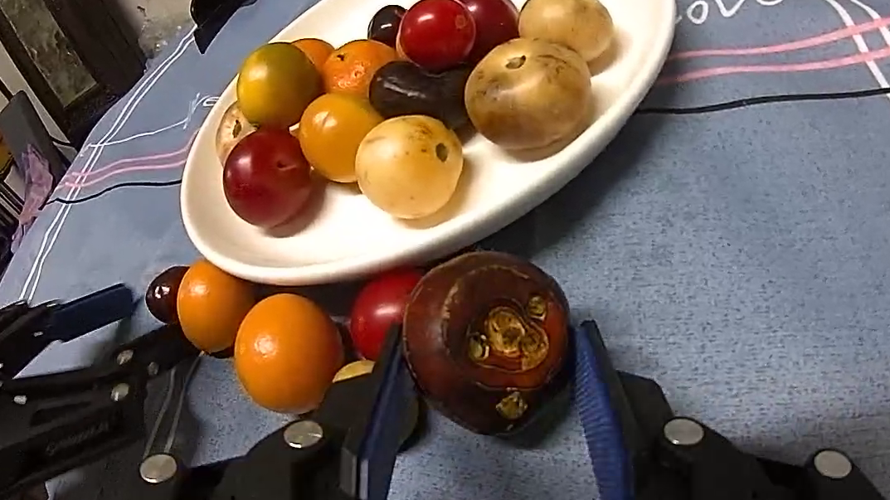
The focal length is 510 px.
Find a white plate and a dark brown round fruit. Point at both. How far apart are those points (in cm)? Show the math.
White plate: at (347, 240), depth ≈ 19.4 cm
Dark brown round fruit: at (486, 316), depth ≈ 11.1 cm
Difference in the image plane ≈ 5.7 cm
Depth difference = 19.4 - 11.1 = 8.3 cm
Distance = √(difference in the image plane² + depth difference²) = √(5.7² + 8.3²) = 10.1 cm
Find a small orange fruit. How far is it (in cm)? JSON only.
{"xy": [288, 342], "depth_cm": 14.3}
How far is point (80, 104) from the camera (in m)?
1.331
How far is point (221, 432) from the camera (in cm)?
16.0
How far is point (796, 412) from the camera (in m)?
0.104
